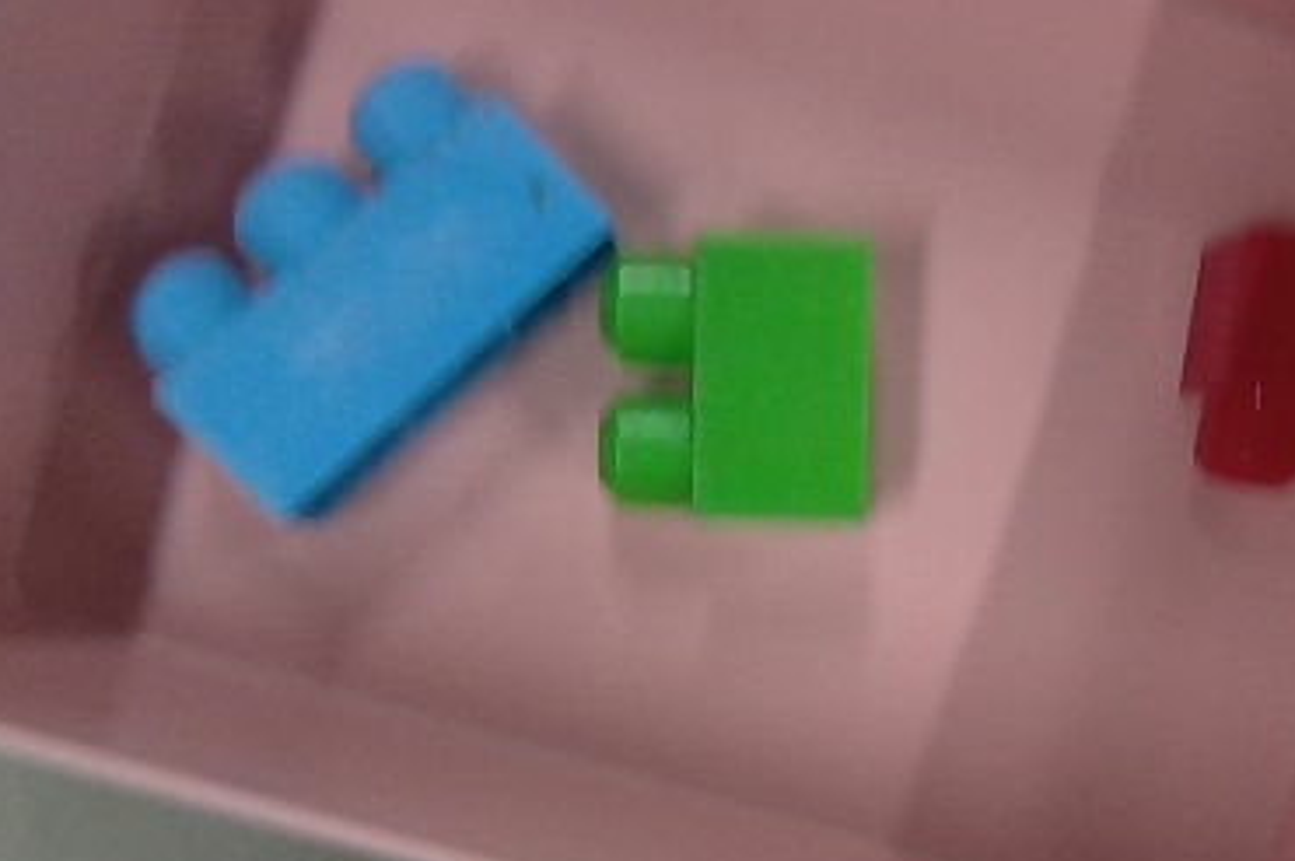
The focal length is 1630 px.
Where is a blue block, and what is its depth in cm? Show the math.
Pixel: (404, 278)
Edge pixels: (192, 437), (523, 131)
Size in the image = √((523 - 192)² + (437 - 131)²) = 451 px
Physical size ≈ 9.3 cm
Distance from the camera = focal length × physical size / size in the image = 1630 × 9.3 / 451 = 33.6 cm
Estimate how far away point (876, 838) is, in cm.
39.5
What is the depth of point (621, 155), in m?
0.376
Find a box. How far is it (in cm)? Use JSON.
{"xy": [1111, 750], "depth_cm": 40.2}
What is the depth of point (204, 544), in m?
0.368
